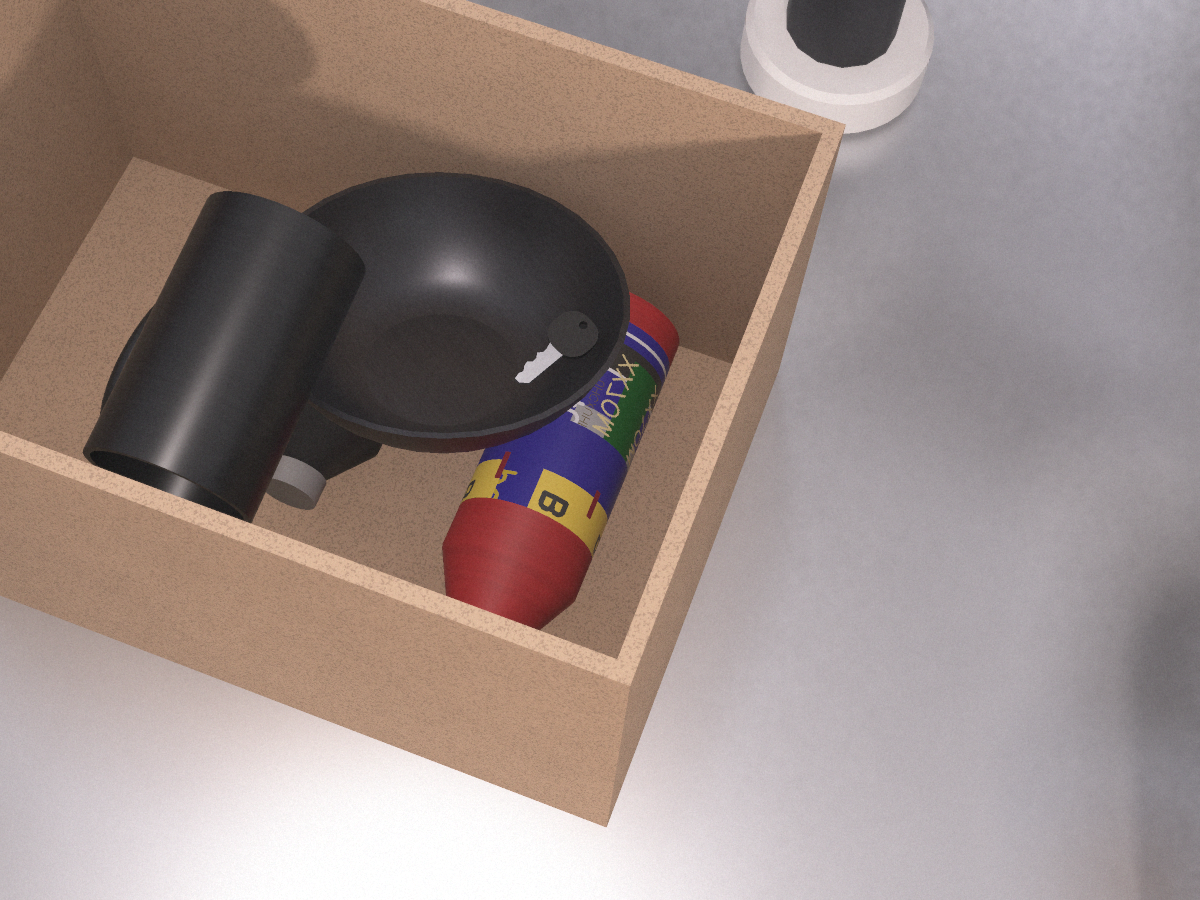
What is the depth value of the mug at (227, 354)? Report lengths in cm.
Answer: 67.7 centimetres
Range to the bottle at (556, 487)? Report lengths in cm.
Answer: 82.7 centimetres
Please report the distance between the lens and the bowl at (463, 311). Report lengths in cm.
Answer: 84.3 centimetres
